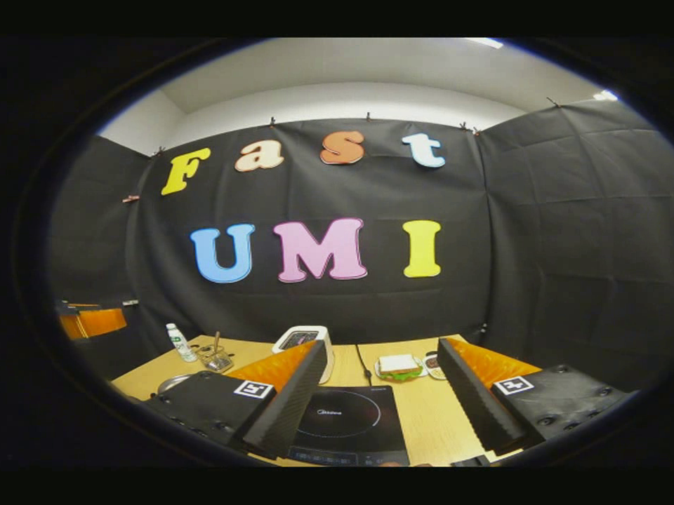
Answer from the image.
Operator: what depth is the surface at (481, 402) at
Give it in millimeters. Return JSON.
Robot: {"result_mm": 47}
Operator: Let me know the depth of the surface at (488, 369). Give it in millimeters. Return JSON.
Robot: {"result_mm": 68}
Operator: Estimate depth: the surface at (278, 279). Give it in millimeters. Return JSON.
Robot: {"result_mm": 866}
